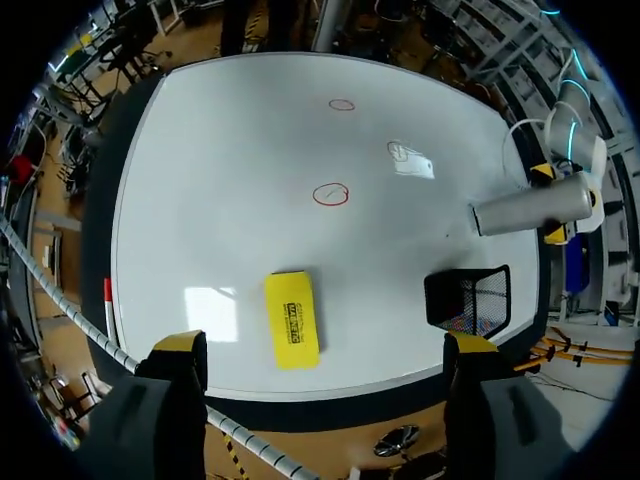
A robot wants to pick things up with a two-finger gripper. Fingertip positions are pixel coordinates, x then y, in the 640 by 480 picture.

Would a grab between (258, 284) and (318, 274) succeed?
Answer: No

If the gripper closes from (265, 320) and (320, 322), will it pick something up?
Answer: Yes

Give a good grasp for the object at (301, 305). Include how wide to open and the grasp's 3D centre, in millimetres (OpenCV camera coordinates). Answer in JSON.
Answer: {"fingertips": [[262, 321], [323, 315]], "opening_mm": 70, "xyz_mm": [-37, 84, 229]}

